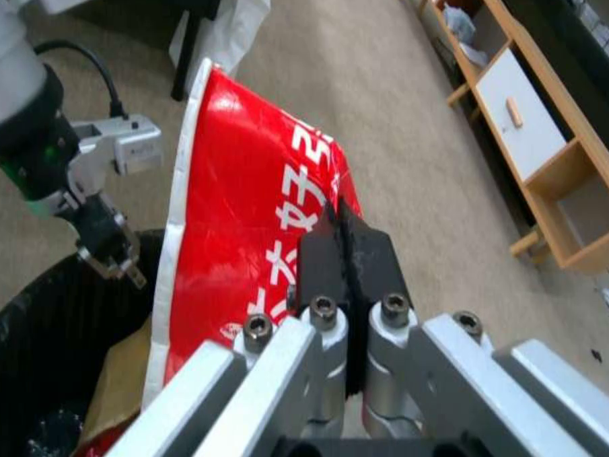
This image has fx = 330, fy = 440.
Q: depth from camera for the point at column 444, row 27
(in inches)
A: Approx. 69.8 in
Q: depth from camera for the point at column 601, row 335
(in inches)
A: Approx. 58.7 in
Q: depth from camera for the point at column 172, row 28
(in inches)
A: Approx. 35.1 in
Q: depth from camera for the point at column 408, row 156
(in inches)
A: Approx. 50.4 in
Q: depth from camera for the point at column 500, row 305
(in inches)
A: Approx. 45.6 in
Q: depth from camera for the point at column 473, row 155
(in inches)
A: Approx. 64.2 in
